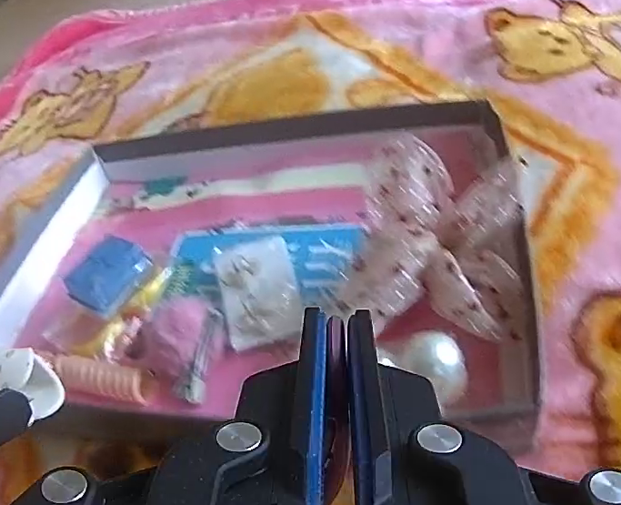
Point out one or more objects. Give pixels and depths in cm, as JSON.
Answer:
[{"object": "spotted bow", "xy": [432, 229], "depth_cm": 24.4}]

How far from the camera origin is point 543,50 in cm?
43.9

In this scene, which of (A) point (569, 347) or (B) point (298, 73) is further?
(B) point (298, 73)

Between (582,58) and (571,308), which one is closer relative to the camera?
(571,308)

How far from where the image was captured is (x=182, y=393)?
256 mm

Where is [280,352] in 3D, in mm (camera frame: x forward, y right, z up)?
(271, -15, -49)

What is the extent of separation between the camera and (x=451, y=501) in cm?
7.3

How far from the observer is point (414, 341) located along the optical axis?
21.5cm

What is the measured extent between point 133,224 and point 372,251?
0.21 meters

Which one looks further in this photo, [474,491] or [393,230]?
[393,230]

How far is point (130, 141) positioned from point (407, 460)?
37.5 centimetres

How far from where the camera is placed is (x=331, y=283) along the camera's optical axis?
29.7cm

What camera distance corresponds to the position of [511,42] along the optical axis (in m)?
0.46

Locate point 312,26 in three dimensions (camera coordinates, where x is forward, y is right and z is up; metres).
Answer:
(0.579, 0.001, 0.247)

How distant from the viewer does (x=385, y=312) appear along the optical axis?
22.6cm

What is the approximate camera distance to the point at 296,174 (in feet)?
1.24

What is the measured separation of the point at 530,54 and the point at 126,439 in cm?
42.6

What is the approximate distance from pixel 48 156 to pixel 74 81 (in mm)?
196
